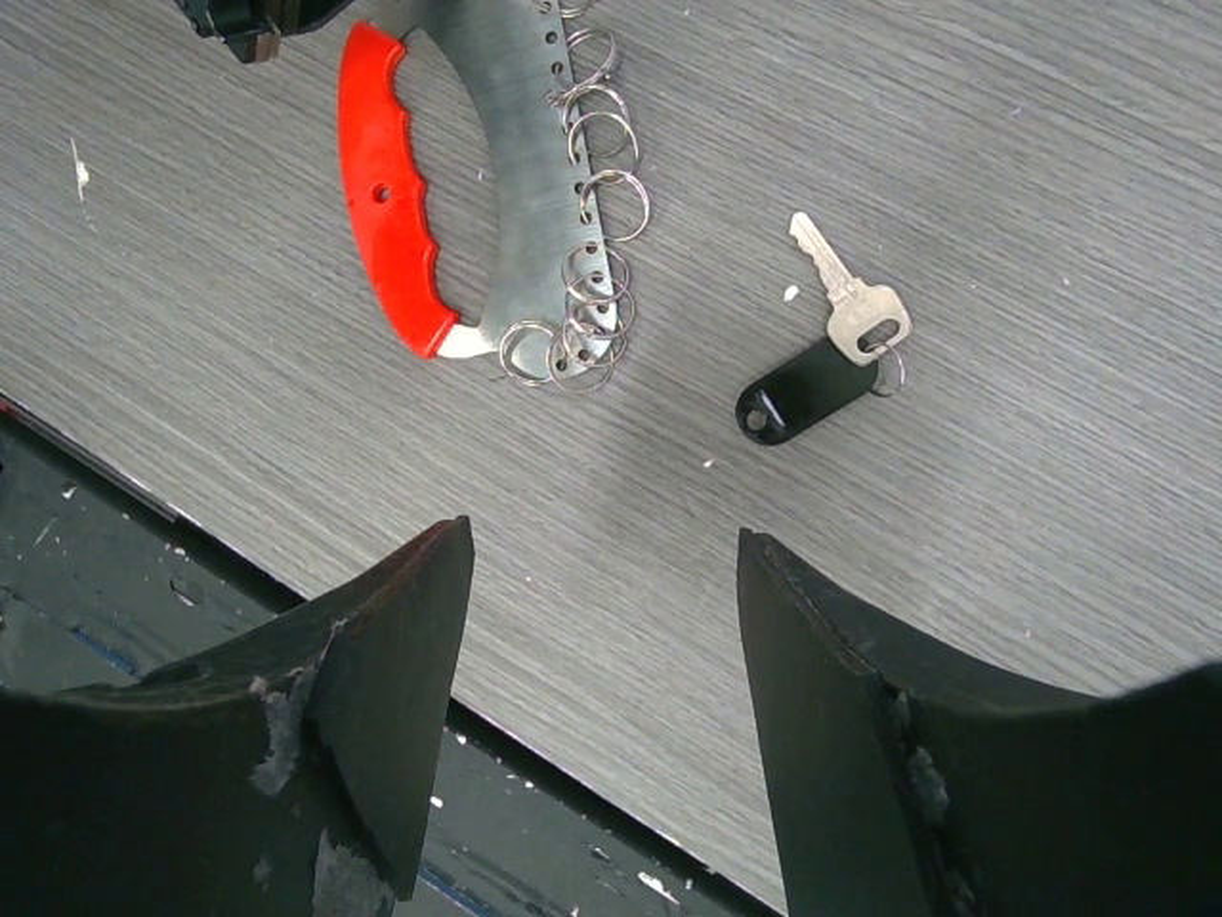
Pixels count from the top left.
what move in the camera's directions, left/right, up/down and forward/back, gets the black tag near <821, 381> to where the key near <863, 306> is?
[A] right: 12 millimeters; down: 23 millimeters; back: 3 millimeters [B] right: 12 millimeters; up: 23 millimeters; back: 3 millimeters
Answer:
B
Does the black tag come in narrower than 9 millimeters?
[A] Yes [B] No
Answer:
B
